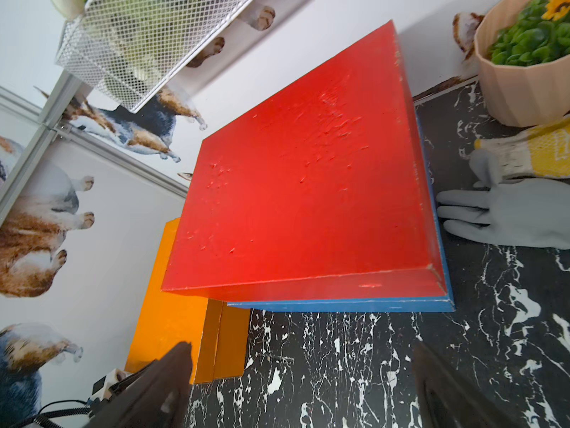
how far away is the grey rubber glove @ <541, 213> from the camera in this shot approx. 29 cm
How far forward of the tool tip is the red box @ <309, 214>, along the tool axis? approx. 14 cm
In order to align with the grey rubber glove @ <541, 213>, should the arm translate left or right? right
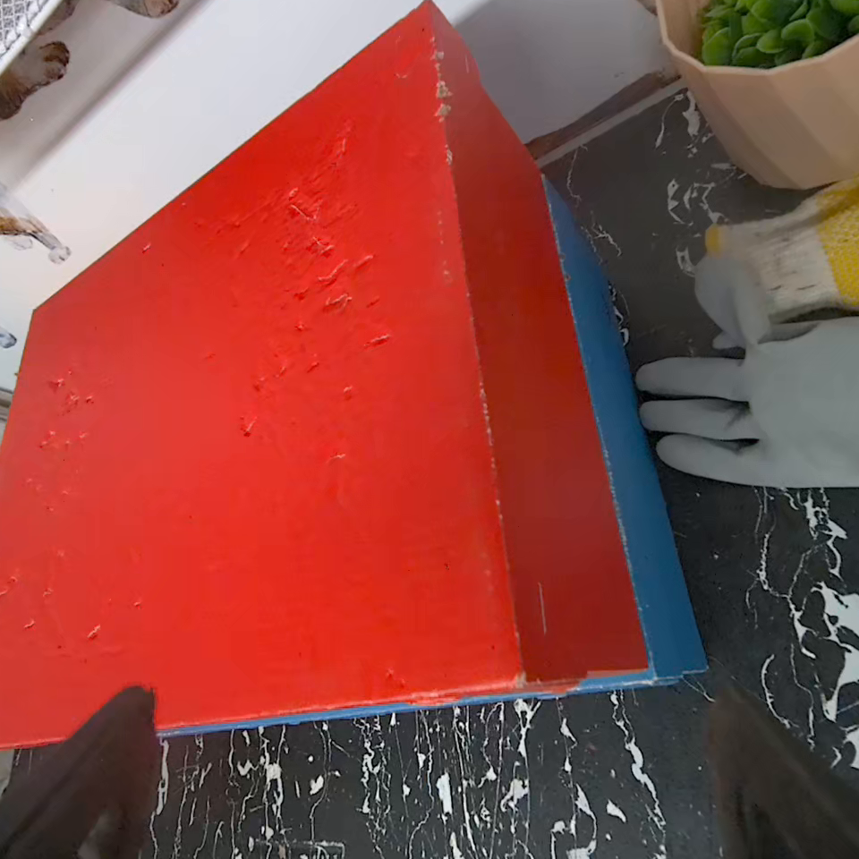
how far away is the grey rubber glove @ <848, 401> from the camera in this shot approx. 31 cm
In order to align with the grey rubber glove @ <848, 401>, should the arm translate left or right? right
